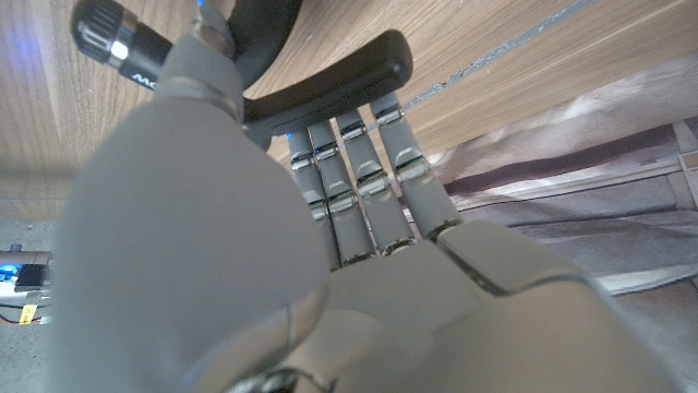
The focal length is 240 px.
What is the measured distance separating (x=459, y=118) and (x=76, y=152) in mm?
600

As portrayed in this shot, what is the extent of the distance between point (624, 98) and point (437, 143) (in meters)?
0.29

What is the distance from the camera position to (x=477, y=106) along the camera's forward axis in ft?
1.30

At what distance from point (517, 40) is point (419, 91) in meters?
0.11

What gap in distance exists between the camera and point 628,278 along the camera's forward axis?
1.197 feet

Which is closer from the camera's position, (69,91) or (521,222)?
(69,91)

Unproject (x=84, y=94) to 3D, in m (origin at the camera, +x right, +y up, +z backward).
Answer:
(-0.264, 0.101, -0.250)

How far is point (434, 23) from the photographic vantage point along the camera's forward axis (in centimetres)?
22.9

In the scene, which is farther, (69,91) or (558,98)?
(558,98)

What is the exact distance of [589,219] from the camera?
0.41m

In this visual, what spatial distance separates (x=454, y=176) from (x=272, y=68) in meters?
0.44

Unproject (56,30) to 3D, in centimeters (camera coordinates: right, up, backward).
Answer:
(-21.6, 11.9, -18.4)

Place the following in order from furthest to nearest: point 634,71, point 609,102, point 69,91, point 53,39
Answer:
point 609,102, point 634,71, point 69,91, point 53,39

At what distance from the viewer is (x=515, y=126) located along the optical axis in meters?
0.48

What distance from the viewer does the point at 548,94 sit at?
15.48 inches

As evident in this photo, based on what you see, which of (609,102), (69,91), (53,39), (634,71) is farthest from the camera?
(609,102)

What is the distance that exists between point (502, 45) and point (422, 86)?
9.1 centimetres

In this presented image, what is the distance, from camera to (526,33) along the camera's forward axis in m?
0.26

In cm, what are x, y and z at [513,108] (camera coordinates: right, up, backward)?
(29.5, 14.9, -42.5)

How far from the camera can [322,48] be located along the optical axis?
0.24 meters

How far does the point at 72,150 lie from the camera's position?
345 millimetres

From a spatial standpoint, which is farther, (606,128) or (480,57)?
(606,128)

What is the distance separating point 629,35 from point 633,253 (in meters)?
0.29
